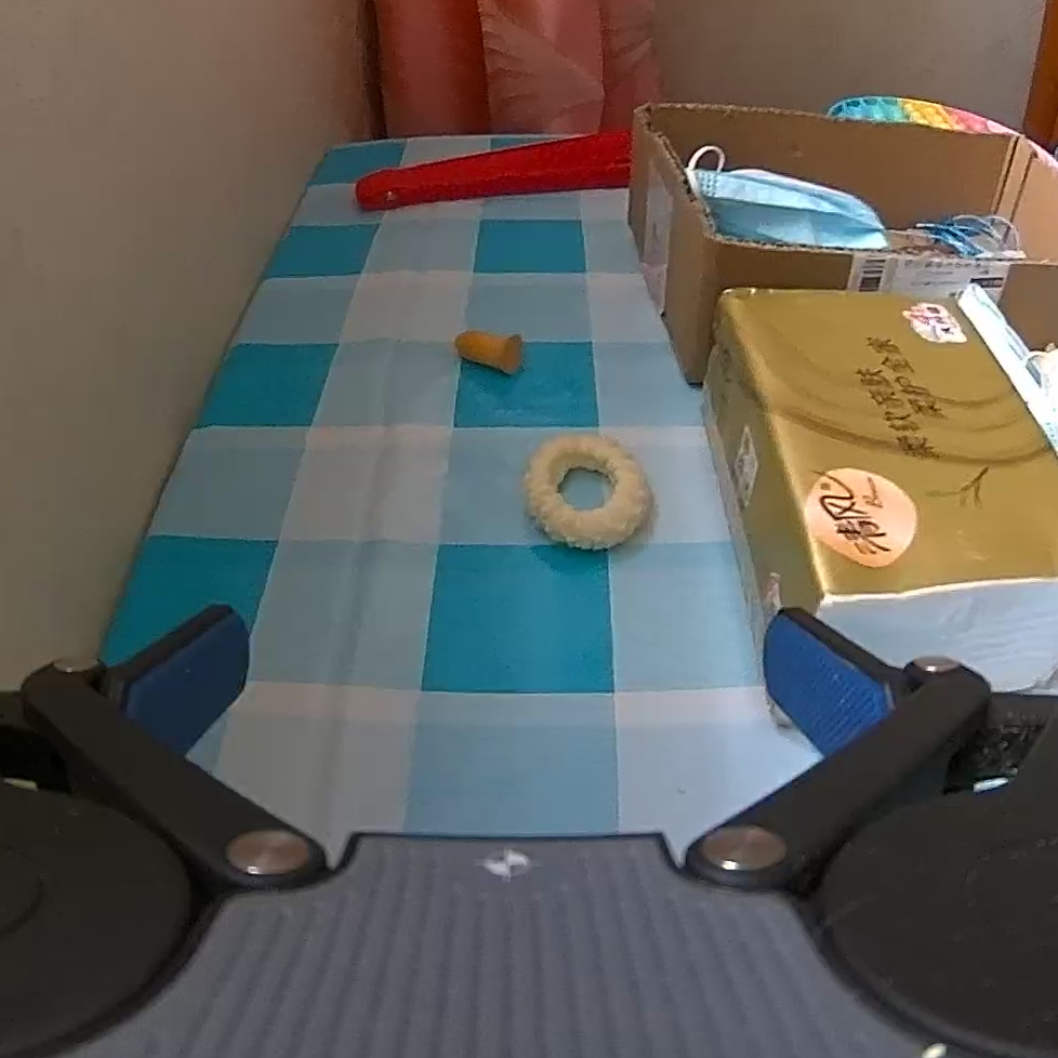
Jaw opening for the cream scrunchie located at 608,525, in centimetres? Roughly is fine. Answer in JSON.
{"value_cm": 4}
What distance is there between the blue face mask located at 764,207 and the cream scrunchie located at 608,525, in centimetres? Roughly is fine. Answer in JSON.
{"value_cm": 14}
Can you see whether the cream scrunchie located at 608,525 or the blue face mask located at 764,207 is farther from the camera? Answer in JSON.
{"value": "blue face mask"}
